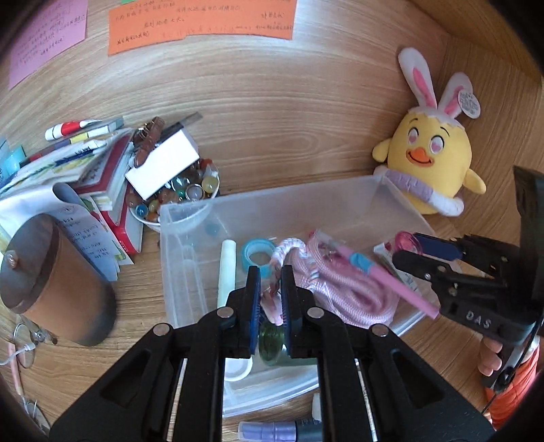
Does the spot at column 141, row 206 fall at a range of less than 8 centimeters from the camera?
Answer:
No
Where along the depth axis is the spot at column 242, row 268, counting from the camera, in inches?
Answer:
Roughly 8.2 inches.
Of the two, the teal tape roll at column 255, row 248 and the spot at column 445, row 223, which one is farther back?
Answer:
It would be the spot at column 445, row 223.
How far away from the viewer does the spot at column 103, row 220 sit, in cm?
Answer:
Around 14.7 centimeters.
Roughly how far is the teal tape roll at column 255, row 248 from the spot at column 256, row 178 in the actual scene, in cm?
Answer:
roughly 13.6 centimeters
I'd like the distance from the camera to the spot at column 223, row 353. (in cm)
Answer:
The depth is 6.2 centimeters.
